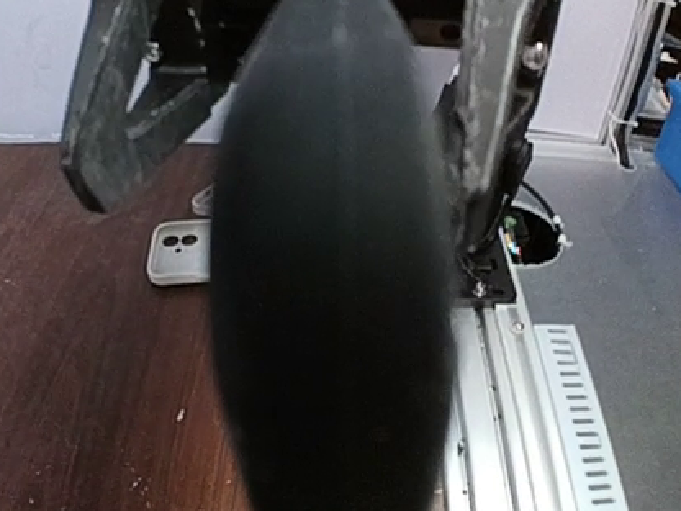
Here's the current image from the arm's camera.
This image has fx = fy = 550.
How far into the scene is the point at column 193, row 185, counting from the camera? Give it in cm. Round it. 57
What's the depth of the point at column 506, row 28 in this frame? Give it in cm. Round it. 8
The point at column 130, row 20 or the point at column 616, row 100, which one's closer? point at column 130, row 20
